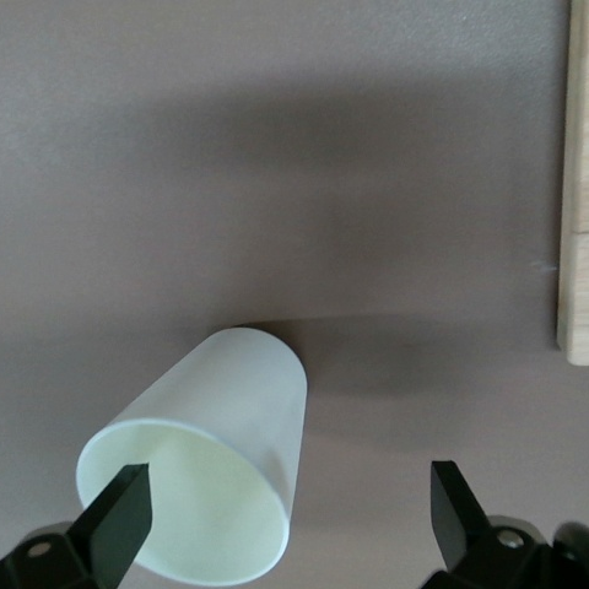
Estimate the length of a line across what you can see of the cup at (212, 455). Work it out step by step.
True size: about 7.3 cm
Edges: (151, 385), (286, 541)
Size in the image = sqrt((286 - 151)^2 + (541 - 385)^2) = 206 px
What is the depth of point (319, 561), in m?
0.280
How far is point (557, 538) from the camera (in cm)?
10.7
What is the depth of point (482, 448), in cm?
22.7
